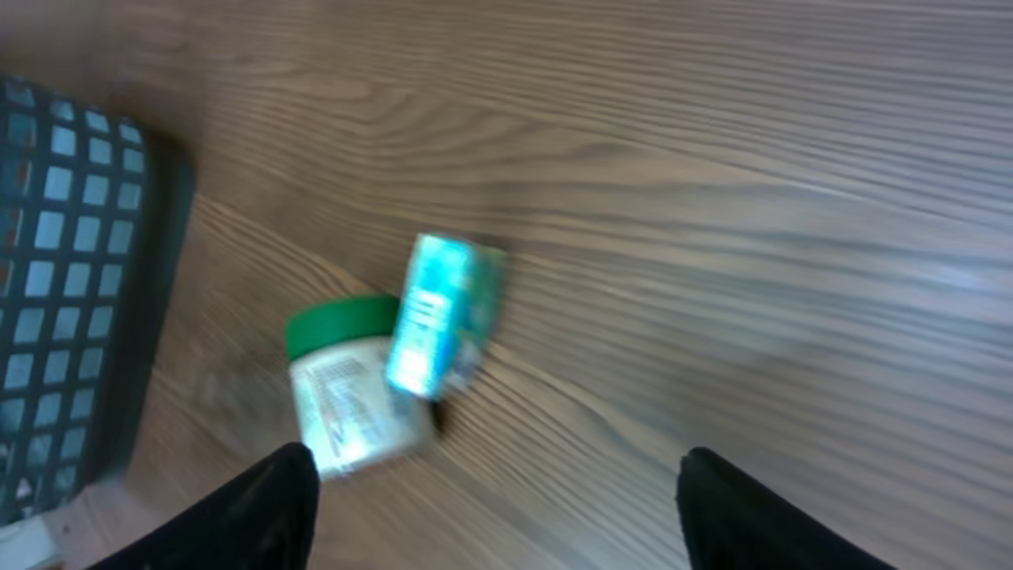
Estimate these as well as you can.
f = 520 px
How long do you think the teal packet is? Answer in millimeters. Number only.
76
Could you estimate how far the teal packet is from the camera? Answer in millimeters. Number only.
238
